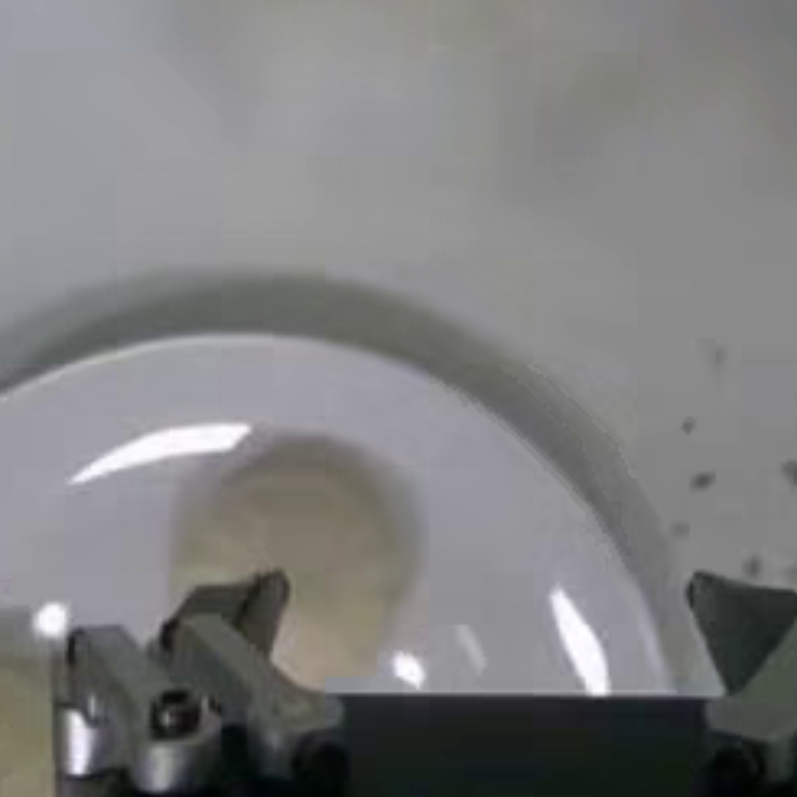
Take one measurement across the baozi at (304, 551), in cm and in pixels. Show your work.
True span ≈ 8.0 cm
Edge pixels: (216, 487), (391, 616)
Span in pixels = sqrt((391 - 216)^2 + (616 - 487)^2) = 217 px
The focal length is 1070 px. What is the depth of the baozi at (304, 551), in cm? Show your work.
Distance from the camera = focal length * true span / span in pixels = 1070 * 8.0 / 217 = 39.4 cm
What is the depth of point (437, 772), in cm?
15.0
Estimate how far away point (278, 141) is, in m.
0.40
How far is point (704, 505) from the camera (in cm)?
42.0
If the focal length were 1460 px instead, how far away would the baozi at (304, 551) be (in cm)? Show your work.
Distance from the camera = focal length * true span / span in pixels = 1460 * 8.0 / 217 = 53.8 cm
